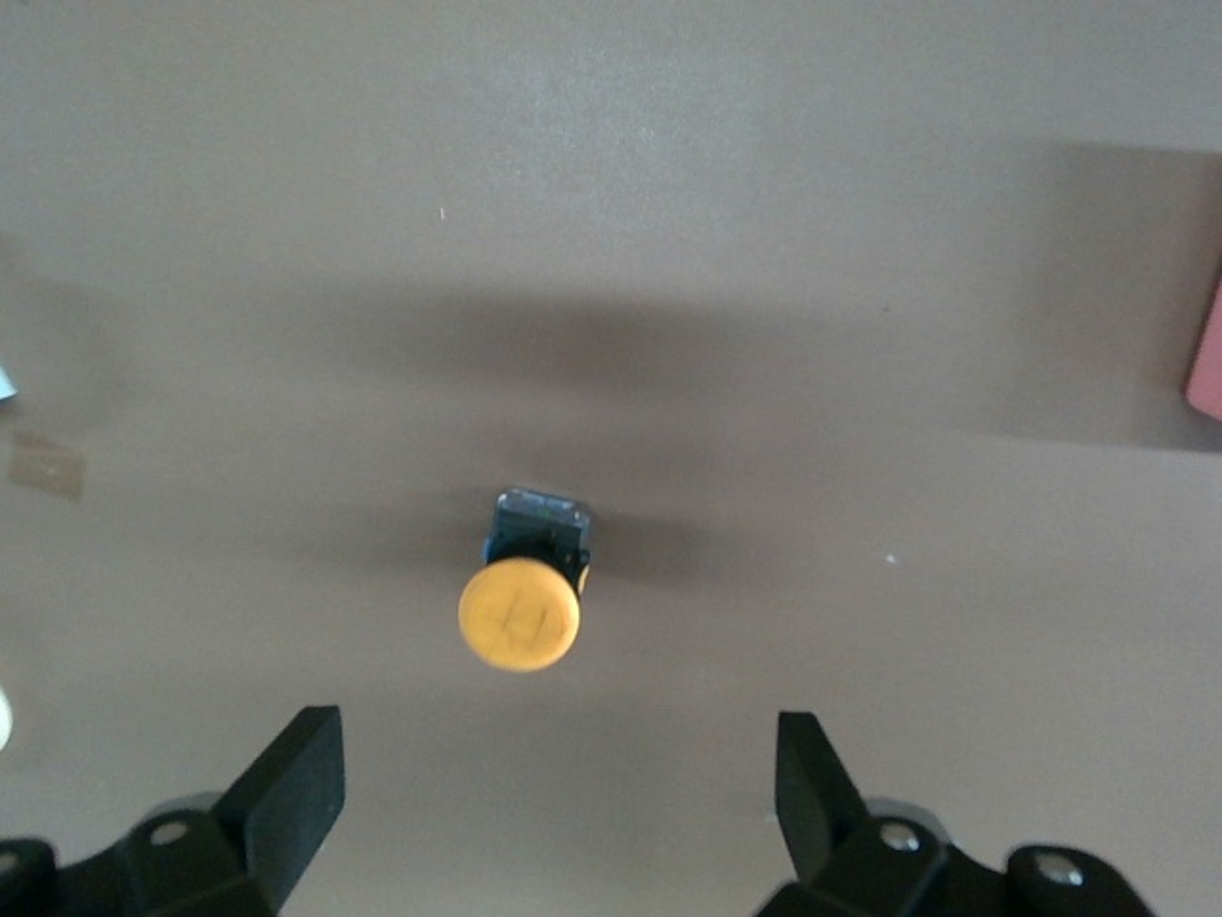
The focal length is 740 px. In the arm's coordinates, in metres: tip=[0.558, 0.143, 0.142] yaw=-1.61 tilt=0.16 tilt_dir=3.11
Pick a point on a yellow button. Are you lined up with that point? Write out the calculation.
Yellow button: pixel (520, 612)
Going straight down, the gripper lands at: (583, 534)
Gap right in the image ≈ -0.019 m
Gap up in the image ≈ -0.007 m
Image right, in the arm's axes = (cos(yaw), sin(yaw)) = (cos(-1.61), sin(-1.61)) = (-0.039, -0.999)
Image up, in the arm's axes = (-sin(yaw), cos(yaw)) = (0.999, -0.039)
Move = gap right × image right + gap up × image up = -0.019 × (-0.039, -0.999) + (-0.007) × (0.999, -0.039) = (-0.006, 0.019) m
Goal = tip + move = (0.558, 0.143) + (-0.006, 0.019) = (0.552, 0.162) m
Distance to move = √((-0.006)² + 0.019²) = 0.01992 m
Lined up (within 0.02 m)? 0.01992 < 0.02, so yes
